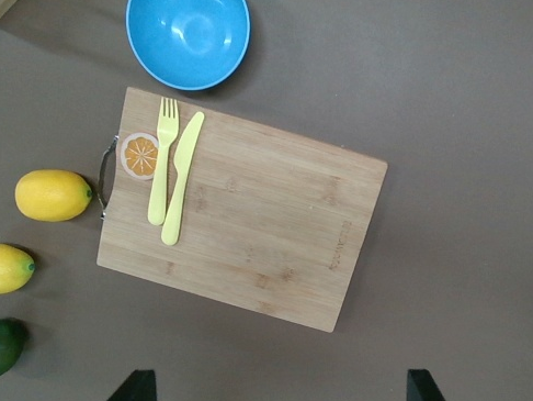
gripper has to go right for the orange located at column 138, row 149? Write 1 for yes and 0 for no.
0

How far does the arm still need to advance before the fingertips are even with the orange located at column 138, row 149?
About 375 mm, forward only.

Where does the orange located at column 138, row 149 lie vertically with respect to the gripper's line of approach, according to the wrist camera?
Moving 114 mm up aligns it.

